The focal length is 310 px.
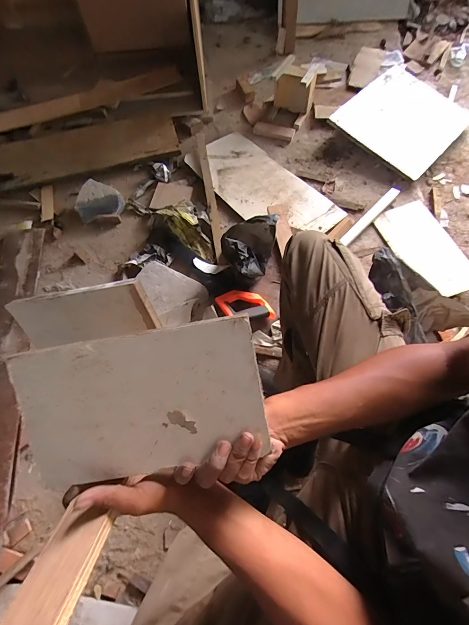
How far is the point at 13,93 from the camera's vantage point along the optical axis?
115.1 centimetres

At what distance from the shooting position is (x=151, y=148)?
1097 mm

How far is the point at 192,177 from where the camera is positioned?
1.077m

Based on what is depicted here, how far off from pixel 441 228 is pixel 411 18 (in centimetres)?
123.9

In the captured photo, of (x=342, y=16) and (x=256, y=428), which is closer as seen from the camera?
(x=256, y=428)

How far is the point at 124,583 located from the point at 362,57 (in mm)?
1962

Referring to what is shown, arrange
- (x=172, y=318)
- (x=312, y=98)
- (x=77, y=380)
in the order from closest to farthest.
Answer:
(x=77, y=380) < (x=172, y=318) < (x=312, y=98)

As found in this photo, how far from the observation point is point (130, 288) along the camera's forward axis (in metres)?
0.404

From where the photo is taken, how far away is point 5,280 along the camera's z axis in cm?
87.6

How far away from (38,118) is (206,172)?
63.6cm

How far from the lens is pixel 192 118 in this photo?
3.829 ft

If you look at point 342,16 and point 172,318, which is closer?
point 172,318

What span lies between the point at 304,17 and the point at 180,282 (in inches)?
69.63

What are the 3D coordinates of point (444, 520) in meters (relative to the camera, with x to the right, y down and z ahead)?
(0.182, 0.180, 0.267)

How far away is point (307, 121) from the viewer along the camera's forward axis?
1179 millimetres

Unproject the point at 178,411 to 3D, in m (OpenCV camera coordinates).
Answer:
(-0.057, 0.100, 0.314)

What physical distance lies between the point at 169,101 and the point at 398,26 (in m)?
1.168

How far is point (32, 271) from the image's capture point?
36.01 inches

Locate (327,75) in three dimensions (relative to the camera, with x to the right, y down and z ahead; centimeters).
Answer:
(38.9, -99.4, 129.1)

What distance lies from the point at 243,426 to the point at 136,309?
0.218 m

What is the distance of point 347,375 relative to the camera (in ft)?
1.259

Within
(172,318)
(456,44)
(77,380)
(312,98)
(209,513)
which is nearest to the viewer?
(77,380)
